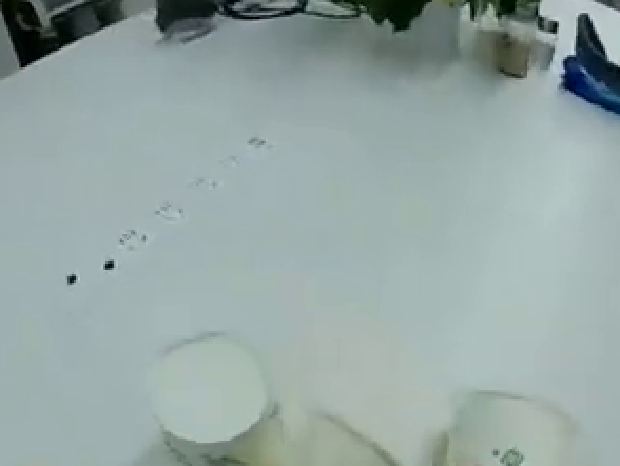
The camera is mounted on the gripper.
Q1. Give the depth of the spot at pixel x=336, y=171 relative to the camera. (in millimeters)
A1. The spot at pixel x=336, y=171 sits about 421 mm away.

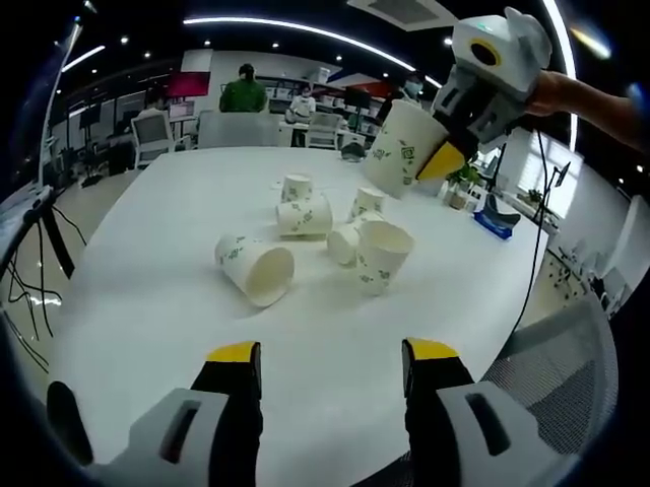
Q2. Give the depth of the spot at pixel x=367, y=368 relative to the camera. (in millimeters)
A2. The spot at pixel x=367, y=368 sits about 194 mm away.

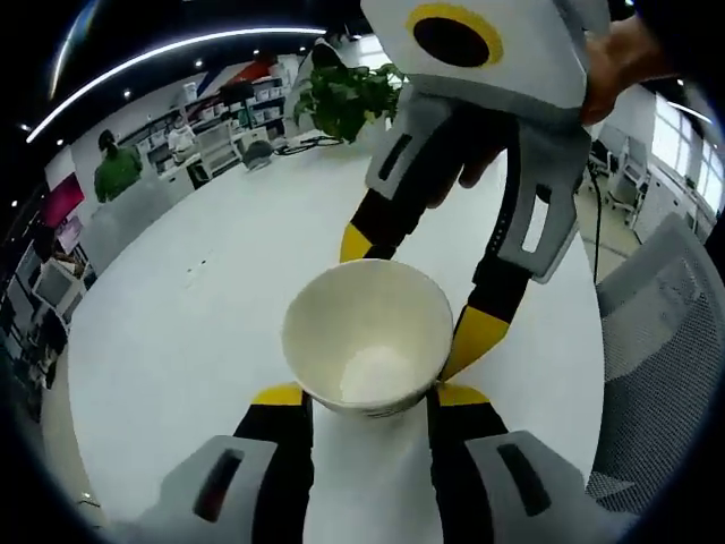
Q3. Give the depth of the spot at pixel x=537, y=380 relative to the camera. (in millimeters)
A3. The spot at pixel x=537, y=380 sits about 163 mm away.

